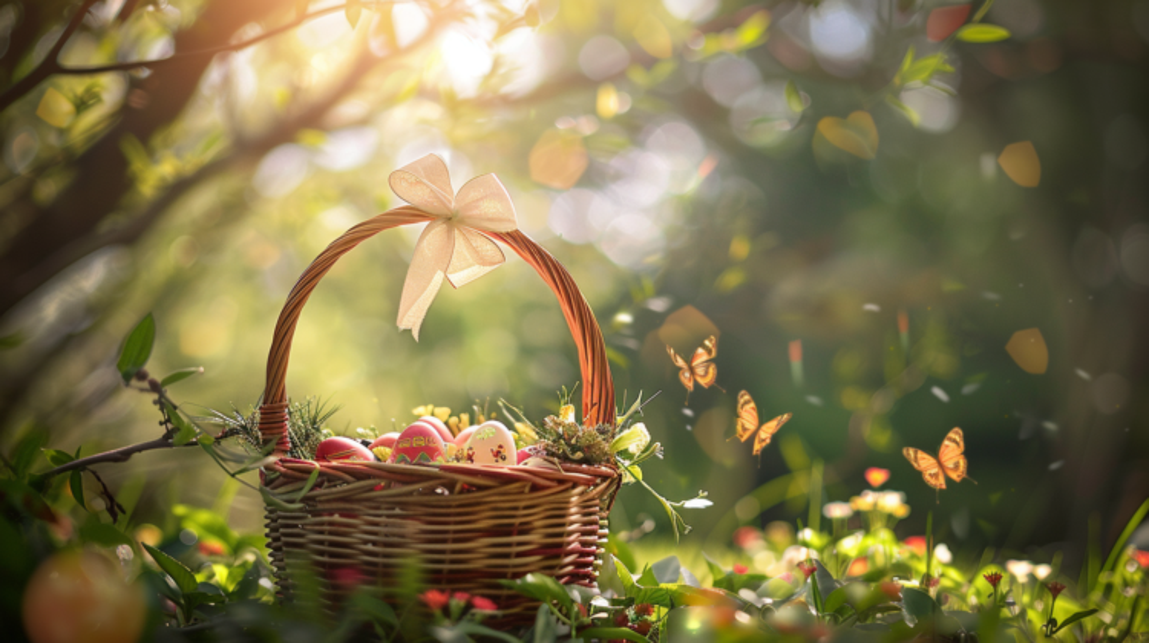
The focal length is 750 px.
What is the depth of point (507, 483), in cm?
53.5
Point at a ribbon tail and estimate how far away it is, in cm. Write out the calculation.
Position in the image: (425, 274)
Edges: (403, 329), (445, 221)
Span in pixels = √((445 - 403)² + (329 - 221)²) = 116 px
True span ≈ 10.4 cm
Depth = focal length × true span / span in pixels = 750 × 10.4 / 116 = 67.2 cm
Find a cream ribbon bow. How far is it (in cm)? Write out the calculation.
Position in the image: (449, 231)
Edges: (417, 340), (468, 181)
Span in pixels = √((468 - 417)² + (340 - 181)²) = 167 px
True span ≈ 14.8 cm
Depth = focal length × true span / span in pixels = 750 × 14.8 / 167 = 66.5 cm
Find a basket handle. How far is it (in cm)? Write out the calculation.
Position in the image: (406, 218)
Edges: (278, 328), (593, 319)
Span in pixels = √((593 - 278)² + (328 - 319)²) = 315 px
True span ≈ 27.4 cm
Depth = focal length × true span / span in pixels = 750 × 27.4 / 315 = 65.2 cm
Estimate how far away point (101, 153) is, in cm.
90.0
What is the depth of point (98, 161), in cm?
90.1
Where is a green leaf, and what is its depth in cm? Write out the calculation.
Position in the image: (541, 590)
Edges: (500, 580), (570, 599)
Span in pixels = √((570 - 500)² + (599 - 580)²) = 73 px
True span ≈ 5.0 cm
Depth = focal length × true span / span in pixels = 750 × 5.0 / 73 = 51.4 cm
